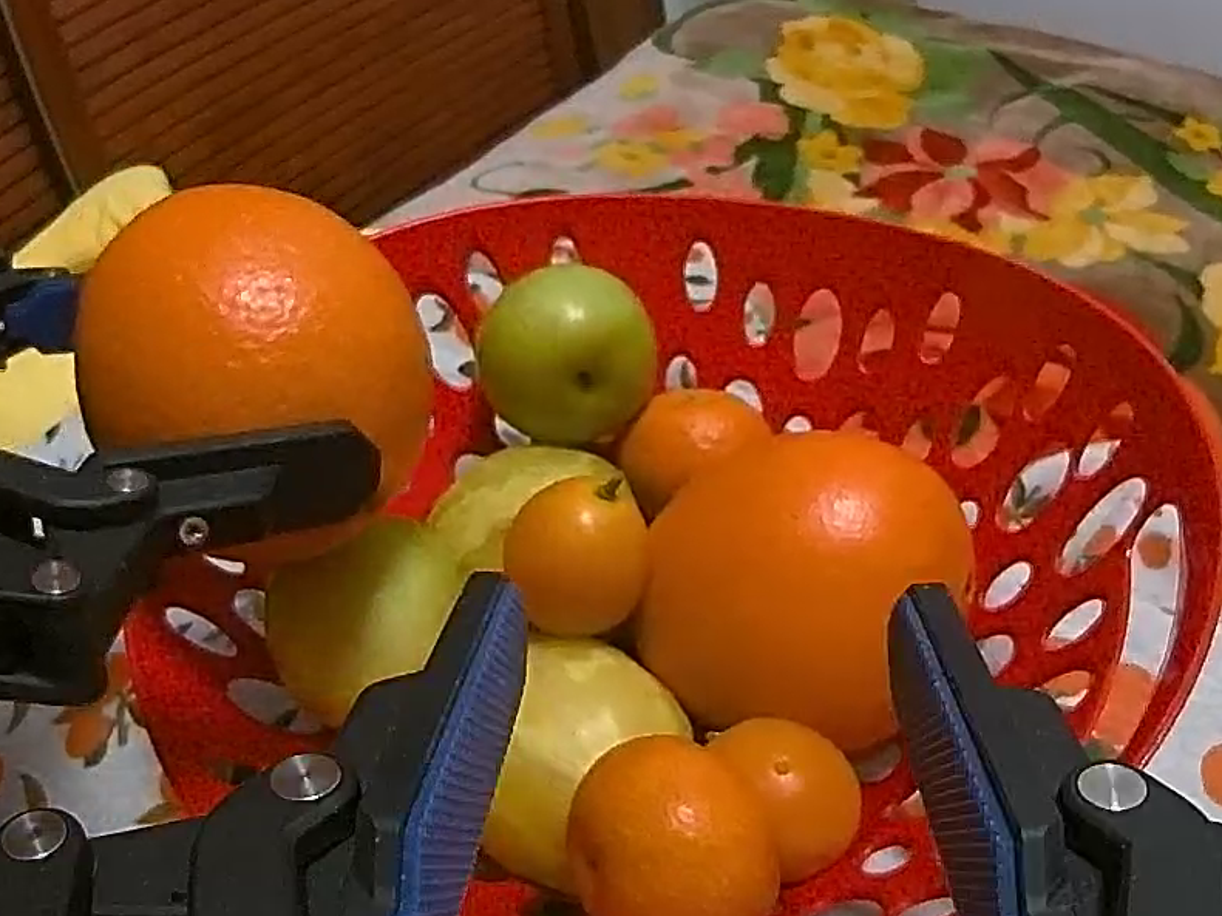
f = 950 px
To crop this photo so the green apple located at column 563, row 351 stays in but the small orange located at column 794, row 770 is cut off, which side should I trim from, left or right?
right

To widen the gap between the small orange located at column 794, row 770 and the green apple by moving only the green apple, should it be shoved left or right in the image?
left

